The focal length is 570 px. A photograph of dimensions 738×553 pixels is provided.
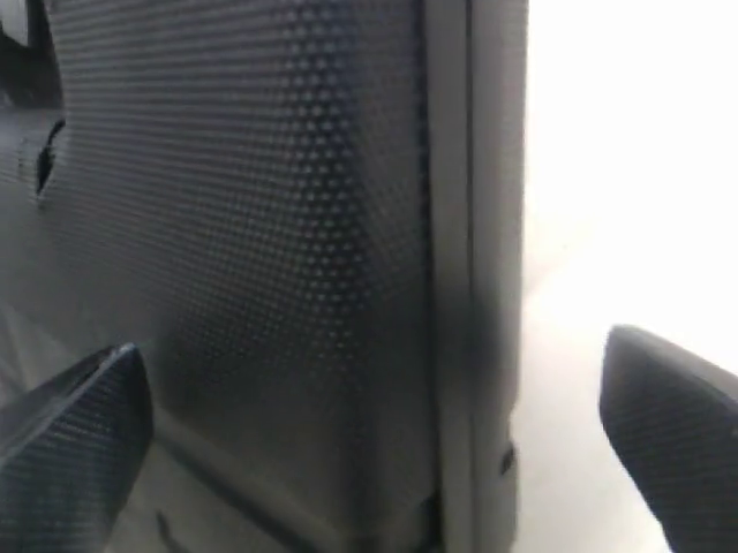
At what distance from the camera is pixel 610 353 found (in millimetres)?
117

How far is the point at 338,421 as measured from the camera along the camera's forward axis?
9.2 cm

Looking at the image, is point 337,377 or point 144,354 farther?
point 144,354

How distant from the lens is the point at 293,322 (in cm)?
9.1

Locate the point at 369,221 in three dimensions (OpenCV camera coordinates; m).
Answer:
(0.000, -0.004, 0.085)

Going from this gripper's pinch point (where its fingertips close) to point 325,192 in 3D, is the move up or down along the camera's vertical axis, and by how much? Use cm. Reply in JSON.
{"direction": "up", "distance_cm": 4.0}

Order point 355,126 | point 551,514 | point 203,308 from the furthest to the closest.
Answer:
point 551,514
point 203,308
point 355,126

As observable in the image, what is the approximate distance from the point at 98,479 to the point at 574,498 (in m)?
0.149

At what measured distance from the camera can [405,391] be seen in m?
0.094

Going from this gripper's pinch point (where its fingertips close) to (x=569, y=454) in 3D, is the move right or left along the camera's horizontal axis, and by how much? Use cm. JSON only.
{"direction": "right", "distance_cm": 6.6}

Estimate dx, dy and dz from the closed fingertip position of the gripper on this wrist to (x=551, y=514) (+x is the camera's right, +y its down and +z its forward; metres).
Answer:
(0.059, 0.054, 0.067)

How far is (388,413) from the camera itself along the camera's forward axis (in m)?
0.093

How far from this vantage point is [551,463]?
0.192m

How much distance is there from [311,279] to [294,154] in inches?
0.74

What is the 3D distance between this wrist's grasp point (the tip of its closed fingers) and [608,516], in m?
0.111

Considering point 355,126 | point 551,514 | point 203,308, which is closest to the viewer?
point 355,126

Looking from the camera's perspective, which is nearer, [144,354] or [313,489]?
[313,489]

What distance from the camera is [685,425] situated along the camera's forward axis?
93 millimetres

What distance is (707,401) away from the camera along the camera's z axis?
0.087 metres

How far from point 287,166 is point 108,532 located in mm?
79

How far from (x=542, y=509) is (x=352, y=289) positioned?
0.467ft

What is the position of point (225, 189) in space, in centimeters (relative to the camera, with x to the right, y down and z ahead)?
(-2.3, -1.0, 9.2)

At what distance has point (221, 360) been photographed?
105 mm

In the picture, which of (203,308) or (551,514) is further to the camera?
(551,514)

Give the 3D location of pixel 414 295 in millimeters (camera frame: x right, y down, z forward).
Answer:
(8, 7, 91)

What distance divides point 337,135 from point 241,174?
0.71 inches

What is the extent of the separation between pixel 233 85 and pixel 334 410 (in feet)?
0.174
